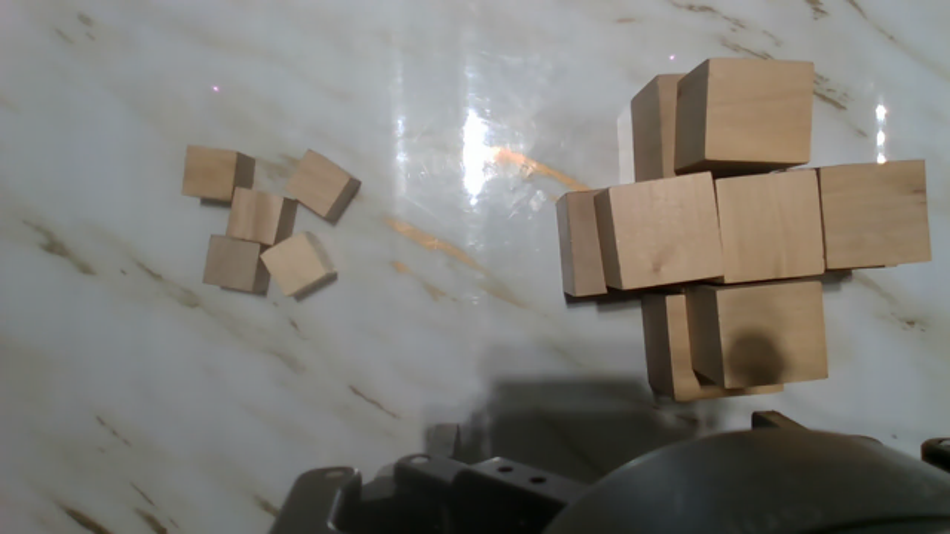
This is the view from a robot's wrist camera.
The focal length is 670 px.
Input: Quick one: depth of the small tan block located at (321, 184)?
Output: Estimated at 39.8 centimetres.
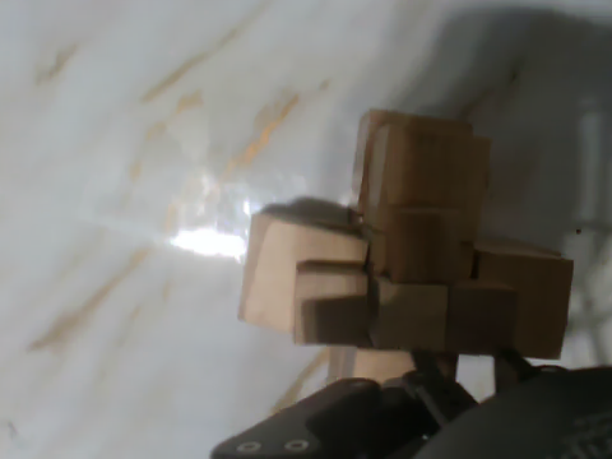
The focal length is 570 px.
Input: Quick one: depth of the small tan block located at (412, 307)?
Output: Estimated at 24.5 centimetres.
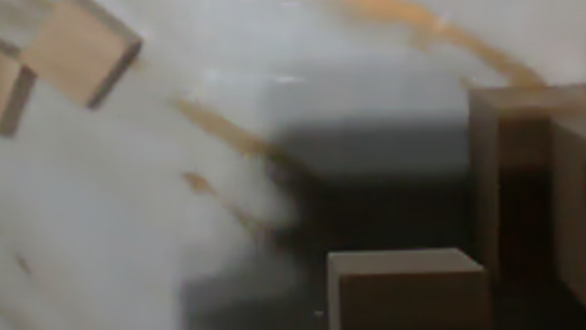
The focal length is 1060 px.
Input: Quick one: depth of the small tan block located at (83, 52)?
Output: Estimated at 37.4 centimetres.
